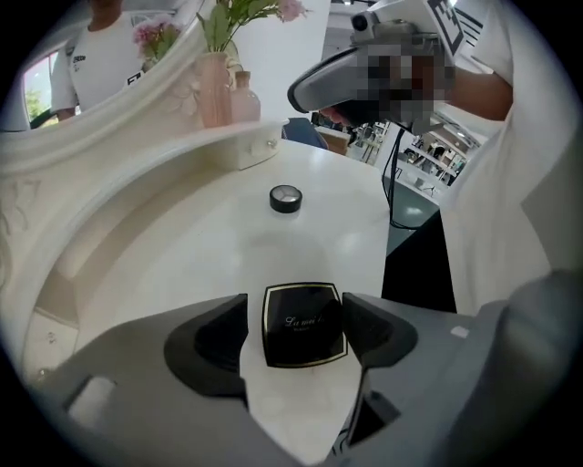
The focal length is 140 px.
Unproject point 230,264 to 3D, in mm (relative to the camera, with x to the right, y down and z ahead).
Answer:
(-65, 35, 133)

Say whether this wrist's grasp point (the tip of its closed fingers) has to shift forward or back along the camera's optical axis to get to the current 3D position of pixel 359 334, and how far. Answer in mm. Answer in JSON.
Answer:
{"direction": "back", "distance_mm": 47}

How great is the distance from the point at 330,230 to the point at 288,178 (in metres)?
0.142

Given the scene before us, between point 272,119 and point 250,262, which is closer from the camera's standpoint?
point 250,262

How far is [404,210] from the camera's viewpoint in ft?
6.095

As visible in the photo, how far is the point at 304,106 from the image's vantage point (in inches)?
3.39

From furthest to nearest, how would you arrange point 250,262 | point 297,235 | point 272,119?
point 272,119 → point 297,235 → point 250,262

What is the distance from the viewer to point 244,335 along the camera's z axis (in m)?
0.072

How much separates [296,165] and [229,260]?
0.853 feet

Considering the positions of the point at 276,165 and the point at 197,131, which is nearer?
the point at 197,131

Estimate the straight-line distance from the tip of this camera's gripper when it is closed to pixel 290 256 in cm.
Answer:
4.7

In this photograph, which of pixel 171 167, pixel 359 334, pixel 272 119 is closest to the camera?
pixel 359 334

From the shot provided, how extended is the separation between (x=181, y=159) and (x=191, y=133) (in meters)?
0.077

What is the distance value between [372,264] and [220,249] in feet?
0.584

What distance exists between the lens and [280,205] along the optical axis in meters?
0.185

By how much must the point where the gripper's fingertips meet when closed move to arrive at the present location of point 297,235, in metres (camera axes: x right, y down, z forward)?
(-0.003, -0.047, 0.058)

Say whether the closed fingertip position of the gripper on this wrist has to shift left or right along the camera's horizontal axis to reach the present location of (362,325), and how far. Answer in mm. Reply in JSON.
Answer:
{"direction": "right", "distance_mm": 30}

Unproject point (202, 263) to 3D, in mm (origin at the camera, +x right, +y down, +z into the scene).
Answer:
(-97, 35, 130)

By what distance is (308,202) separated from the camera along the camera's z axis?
0.706 feet

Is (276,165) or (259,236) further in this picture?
(276,165)

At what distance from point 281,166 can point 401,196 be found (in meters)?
2.793

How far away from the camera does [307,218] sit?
0.623 ft

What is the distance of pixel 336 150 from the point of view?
2348 mm

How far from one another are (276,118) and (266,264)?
0.360 m

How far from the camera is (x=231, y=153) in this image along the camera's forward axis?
0.236m

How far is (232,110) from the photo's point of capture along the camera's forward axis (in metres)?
0.198

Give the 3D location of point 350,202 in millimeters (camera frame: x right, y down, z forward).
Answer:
(100, -51, 230)
